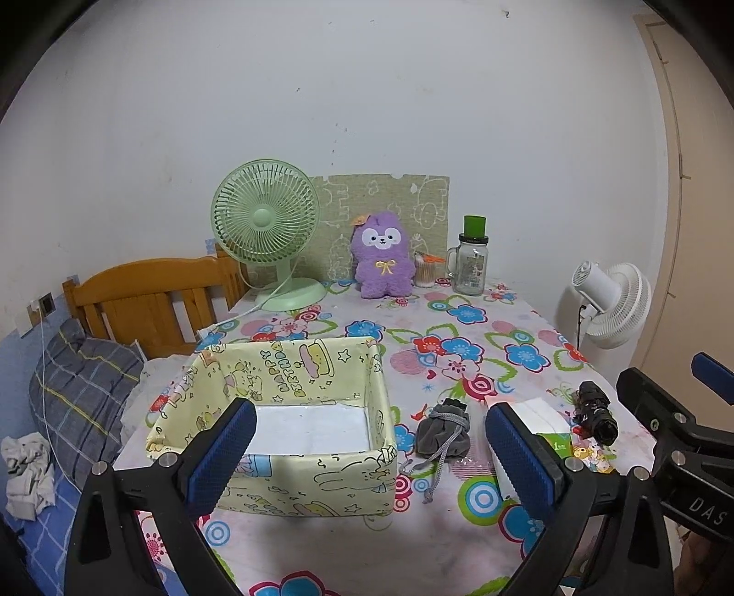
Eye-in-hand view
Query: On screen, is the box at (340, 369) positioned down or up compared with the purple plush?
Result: down
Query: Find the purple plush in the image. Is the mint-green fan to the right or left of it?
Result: left
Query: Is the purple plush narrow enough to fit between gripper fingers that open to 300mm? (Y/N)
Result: Y
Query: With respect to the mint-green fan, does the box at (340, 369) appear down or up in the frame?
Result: down
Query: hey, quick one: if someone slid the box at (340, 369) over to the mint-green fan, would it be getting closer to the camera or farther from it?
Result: farther
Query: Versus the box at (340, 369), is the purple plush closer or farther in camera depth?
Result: farther
